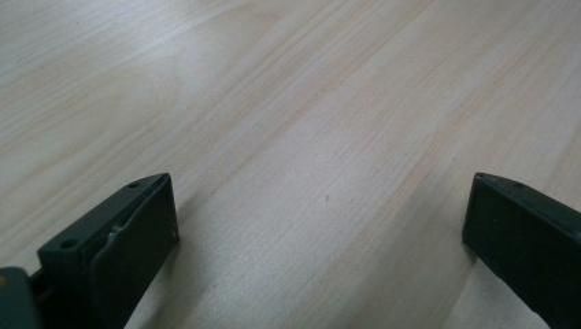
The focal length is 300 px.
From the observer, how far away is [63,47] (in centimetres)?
14.0

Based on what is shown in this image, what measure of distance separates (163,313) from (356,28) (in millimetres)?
147

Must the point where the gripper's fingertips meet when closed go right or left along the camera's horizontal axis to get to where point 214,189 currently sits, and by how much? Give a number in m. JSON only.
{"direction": "left", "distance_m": 0.038}

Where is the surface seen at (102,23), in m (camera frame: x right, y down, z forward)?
(-0.094, -0.070, 0.147)

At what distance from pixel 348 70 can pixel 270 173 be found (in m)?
0.062

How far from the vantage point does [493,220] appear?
0.258ft

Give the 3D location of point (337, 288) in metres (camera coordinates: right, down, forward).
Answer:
(0.016, 0.041, 0.099)

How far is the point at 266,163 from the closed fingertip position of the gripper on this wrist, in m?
0.021

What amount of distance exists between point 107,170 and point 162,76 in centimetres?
4.8

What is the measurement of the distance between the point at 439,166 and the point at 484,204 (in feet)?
0.126

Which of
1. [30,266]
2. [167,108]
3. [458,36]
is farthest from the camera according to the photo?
[458,36]

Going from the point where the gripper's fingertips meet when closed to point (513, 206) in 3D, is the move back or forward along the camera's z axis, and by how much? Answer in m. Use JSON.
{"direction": "back", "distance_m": 0.041}

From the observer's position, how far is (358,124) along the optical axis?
0.125 metres

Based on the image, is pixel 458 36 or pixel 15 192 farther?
pixel 458 36

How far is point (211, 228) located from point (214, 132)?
0.039 m

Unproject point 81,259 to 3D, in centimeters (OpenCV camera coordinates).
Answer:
(-3.8, 1.7, 5.3)

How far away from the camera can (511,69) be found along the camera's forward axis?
139 millimetres

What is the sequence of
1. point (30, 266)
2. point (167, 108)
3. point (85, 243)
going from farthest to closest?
1. point (167, 108)
2. point (30, 266)
3. point (85, 243)

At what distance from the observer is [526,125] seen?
0.127 m

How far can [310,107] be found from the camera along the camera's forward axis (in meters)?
0.127

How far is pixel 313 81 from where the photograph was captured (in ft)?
0.436

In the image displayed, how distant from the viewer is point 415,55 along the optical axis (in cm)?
14.1

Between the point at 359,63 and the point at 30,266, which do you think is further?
the point at 359,63

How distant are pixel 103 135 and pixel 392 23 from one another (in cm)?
14.3

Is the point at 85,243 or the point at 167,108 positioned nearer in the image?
the point at 85,243

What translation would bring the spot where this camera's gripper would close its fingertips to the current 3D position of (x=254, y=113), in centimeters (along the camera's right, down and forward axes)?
(-2.5, -2.9, 1.2)

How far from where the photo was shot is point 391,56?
0.140 metres
